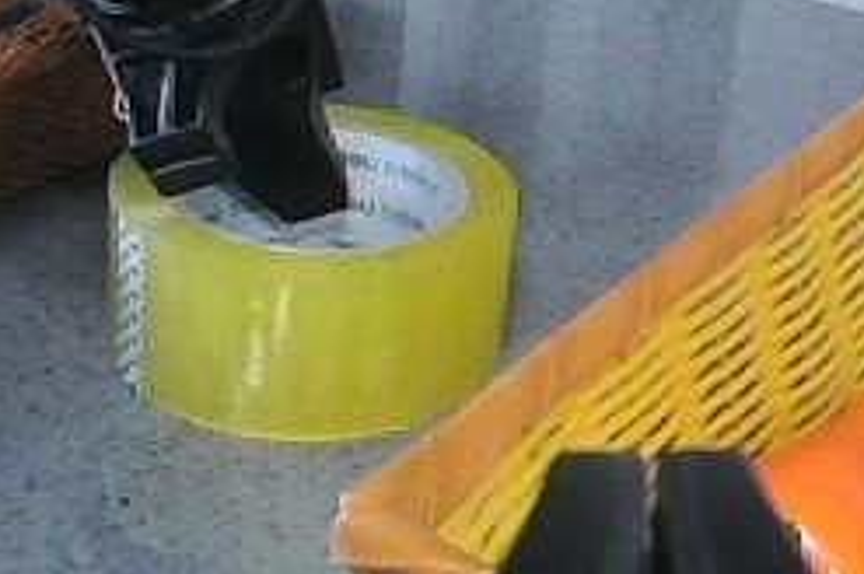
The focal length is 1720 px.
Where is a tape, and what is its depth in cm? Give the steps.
Position in the image: (309, 306)
Edges: (110, 273), (512, 273)
Size in the image = 512 - 110 = 402 px
Physical size ≈ 10.6 cm
Depth = focal length * physical size / size in the image = 1720 * 10.6 / 402 = 45.4 cm
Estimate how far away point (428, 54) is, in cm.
68.5
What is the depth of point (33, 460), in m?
0.425
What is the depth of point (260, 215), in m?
0.471
